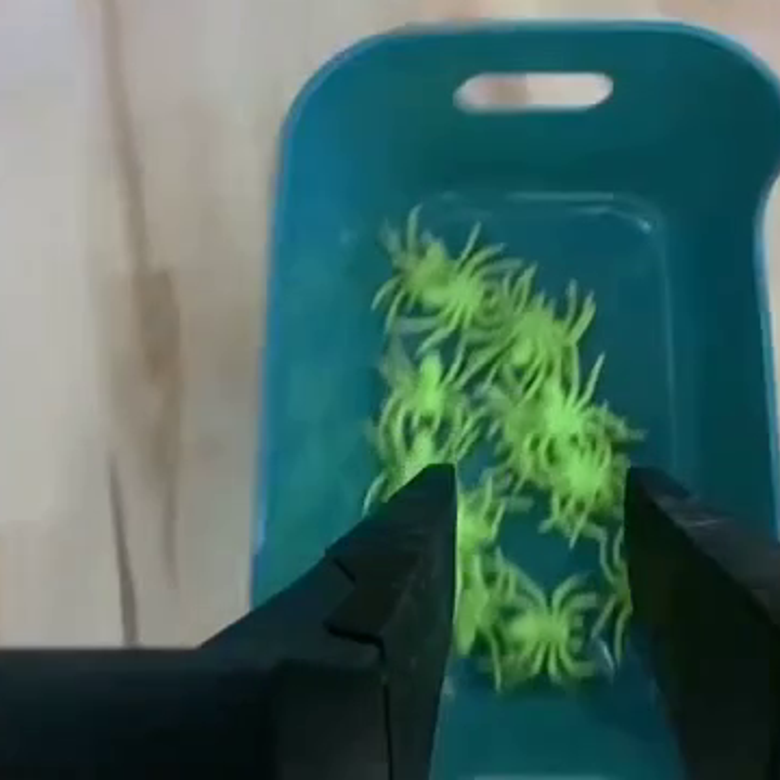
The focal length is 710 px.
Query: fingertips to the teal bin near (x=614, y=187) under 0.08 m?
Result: no
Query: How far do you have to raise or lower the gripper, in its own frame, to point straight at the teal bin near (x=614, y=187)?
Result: up: 0.040 m
